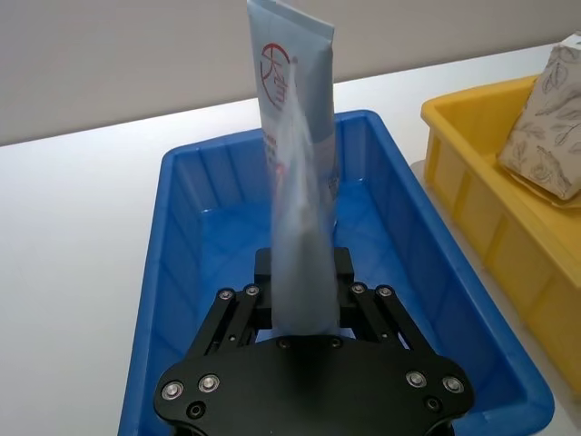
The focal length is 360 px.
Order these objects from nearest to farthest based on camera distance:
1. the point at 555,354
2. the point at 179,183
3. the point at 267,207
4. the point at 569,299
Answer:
1. the point at 569,299
2. the point at 555,354
3. the point at 179,183
4. the point at 267,207

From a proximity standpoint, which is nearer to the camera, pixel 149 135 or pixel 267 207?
pixel 267 207

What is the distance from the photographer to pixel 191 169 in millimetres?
314

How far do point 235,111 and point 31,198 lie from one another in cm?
24.7

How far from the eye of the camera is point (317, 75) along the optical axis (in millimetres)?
180

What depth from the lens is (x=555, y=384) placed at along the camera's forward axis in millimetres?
212

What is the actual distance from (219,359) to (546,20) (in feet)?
1.999

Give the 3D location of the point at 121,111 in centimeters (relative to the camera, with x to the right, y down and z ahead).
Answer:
(-20.9, -13.4, 44.0)

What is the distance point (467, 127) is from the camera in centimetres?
31.8

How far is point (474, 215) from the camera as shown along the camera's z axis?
0.267 meters

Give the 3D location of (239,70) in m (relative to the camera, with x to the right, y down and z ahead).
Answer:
(-0.062, -0.182, 0.437)

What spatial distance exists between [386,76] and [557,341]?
15.09 inches

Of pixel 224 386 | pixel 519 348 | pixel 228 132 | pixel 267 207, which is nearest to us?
pixel 224 386

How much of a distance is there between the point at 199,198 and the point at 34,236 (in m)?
0.162

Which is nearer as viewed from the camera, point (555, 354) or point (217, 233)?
point (555, 354)

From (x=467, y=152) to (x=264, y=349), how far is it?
210mm

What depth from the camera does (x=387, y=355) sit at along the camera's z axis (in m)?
0.115

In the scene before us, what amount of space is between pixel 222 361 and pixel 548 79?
30.7 centimetres

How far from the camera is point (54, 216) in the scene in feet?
1.154

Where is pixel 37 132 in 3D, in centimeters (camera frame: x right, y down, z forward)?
(-31.0, -10.7, 43.5)

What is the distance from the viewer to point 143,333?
188 millimetres

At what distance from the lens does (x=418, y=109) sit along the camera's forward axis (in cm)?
42.7

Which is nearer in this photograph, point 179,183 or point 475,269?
point 475,269
